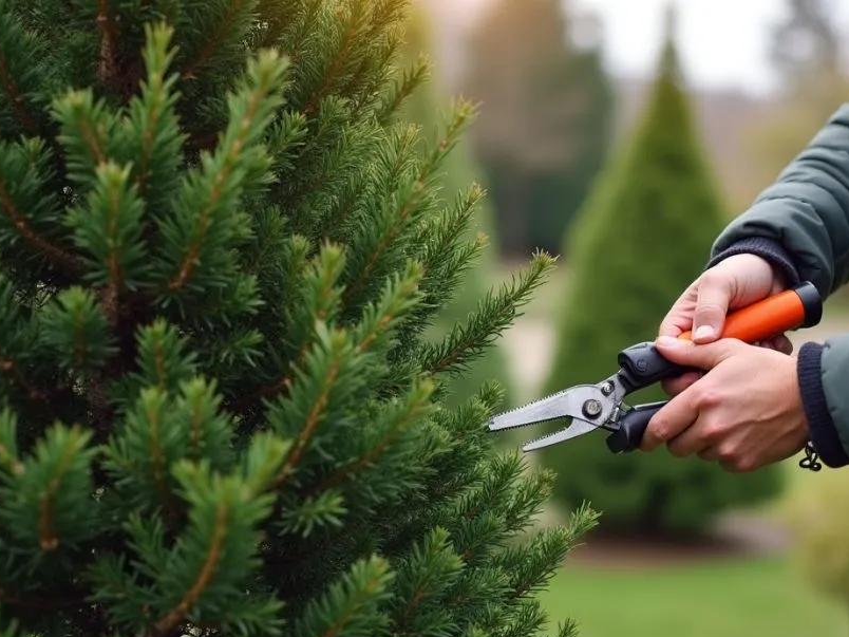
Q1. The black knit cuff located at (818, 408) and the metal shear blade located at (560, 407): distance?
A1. 19.5 cm.

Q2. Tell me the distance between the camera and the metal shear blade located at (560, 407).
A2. 119.6 cm.

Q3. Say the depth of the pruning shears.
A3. 119.6 cm.

